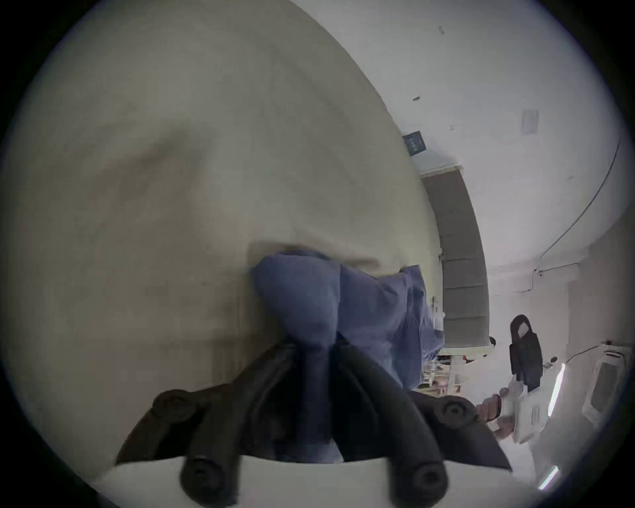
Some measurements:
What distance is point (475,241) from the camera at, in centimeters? 83 centimeters
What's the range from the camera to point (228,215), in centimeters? 9 centimeters
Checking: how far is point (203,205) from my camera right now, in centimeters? 8 centimeters
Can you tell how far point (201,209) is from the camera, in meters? 0.08 meters
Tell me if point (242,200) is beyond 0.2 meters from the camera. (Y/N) N
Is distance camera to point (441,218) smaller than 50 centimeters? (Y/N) N
